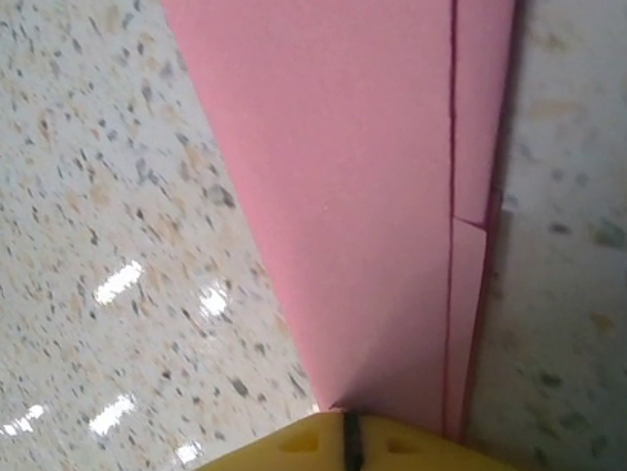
(1) How much larger is the depth of the point at [318, 270] than that of the point at [428, 9]? Reply in plain English.
Solution: Depth difference is 2 cm.
(2) How far does the point at [544, 438] lie from the point of view of this shot? Reply in plain English.
Solution: Looks like 7 cm.
(3) I want to know how far the point at [503, 95] is from the camera. Reply in plain English.
Solution: About 6 cm.
(4) does the camera sit more than 20 cm from the point at [88, 36]
Yes or no?
Solution: no
(5) Which is the closer of the two, the point at [377, 424] or the point at [121, 163]? Reply in plain English.
Solution: The point at [377, 424] sits closer.
